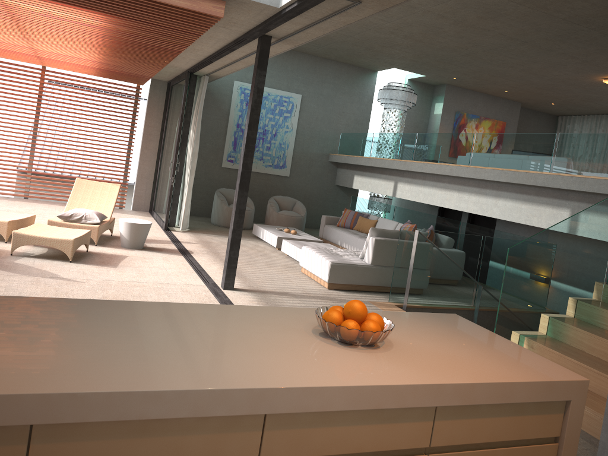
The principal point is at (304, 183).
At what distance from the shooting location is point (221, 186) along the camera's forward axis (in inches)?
490

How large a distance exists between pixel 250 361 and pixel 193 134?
8547mm

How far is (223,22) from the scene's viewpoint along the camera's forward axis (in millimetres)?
5681

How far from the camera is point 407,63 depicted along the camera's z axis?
40.3 ft

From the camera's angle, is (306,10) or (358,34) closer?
(306,10)

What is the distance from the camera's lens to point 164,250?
7860mm

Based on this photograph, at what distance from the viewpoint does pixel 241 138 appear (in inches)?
492

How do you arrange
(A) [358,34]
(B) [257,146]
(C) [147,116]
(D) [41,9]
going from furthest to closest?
1. (B) [257,146]
2. (C) [147,116]
3. (A) [358,34]
4. (D) [41,9]

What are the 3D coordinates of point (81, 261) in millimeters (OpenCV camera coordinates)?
(-2717, 946, 6395)

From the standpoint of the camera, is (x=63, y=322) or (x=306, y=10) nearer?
(x=63, y=322)

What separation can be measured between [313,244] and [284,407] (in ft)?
24.3

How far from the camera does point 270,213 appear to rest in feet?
38.2

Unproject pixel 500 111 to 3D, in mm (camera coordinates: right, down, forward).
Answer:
(5532, -2031, 14791)

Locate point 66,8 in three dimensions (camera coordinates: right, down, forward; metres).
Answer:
(-2.42, -1.79, 5.35)

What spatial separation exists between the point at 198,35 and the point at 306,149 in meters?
7.67

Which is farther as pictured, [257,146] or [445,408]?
[257,146]

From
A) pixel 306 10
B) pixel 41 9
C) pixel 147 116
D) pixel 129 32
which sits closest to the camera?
pixel 306 10

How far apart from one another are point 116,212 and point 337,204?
5497 millimetres

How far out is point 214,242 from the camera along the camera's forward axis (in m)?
9.09

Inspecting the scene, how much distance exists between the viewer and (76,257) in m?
6.54

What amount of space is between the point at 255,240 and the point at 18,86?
19.1 feet

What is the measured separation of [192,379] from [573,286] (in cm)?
449

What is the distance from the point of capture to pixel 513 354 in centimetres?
219
